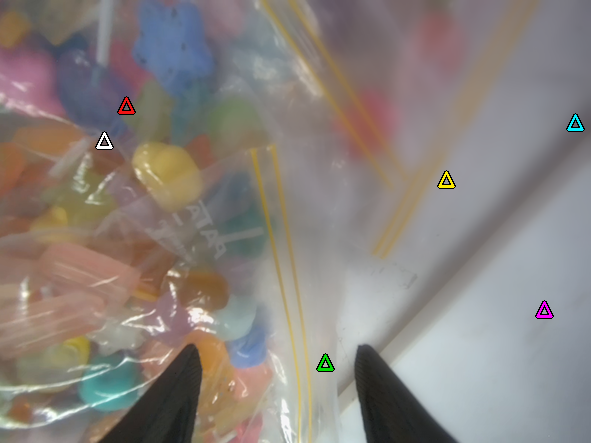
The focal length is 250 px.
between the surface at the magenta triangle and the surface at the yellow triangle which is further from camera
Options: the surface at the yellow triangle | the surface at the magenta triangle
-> the surface at the magenta triangle
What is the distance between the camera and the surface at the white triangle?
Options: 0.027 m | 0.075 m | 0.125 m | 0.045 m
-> 0.075 m
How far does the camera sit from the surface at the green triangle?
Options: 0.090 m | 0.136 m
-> 0.136 m
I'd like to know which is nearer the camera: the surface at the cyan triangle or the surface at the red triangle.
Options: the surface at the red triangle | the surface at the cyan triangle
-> the surface at the red triangle
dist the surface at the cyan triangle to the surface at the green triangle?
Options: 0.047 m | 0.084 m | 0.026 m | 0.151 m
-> 0.151 m
